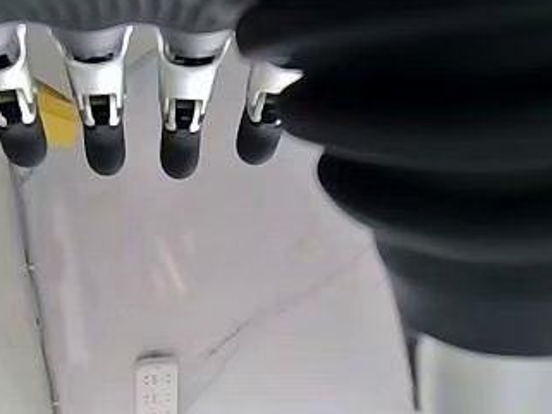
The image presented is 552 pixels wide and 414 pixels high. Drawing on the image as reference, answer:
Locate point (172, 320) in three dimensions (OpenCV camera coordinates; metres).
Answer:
(-0.167, 0.185, 0.845)

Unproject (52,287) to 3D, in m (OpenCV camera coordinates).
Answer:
(-0.338, 0.121, 0.764)

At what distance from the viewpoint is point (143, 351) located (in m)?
0.850

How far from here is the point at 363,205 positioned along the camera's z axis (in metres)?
0.071

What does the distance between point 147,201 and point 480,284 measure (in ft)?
2.381

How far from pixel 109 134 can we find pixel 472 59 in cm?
13.0

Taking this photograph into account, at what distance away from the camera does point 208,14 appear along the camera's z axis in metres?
0.072

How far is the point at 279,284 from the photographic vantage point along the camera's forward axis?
87.7cm

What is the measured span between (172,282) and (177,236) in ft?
0.262

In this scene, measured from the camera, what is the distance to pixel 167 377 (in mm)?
870

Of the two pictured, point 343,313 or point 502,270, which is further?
point 343,313

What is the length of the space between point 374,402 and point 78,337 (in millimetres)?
574

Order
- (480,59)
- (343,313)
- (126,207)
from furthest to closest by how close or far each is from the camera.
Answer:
(343,313)
(126,207)
(480,59)

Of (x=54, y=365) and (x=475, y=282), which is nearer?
(x=475, y=282)

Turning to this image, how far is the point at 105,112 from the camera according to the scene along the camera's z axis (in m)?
0.159

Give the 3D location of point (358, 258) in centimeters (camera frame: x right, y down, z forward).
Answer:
(13.0, 8.6, 90.0)

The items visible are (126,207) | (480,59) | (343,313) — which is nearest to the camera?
(480,59)

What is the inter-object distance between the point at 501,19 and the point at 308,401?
1009mm

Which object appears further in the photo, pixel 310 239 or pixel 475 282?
pixel 310 239

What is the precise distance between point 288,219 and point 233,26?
0.767 meters

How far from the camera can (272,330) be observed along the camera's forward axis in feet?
2.972

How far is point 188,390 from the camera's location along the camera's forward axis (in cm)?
90.3

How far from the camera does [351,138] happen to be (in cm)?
6.5
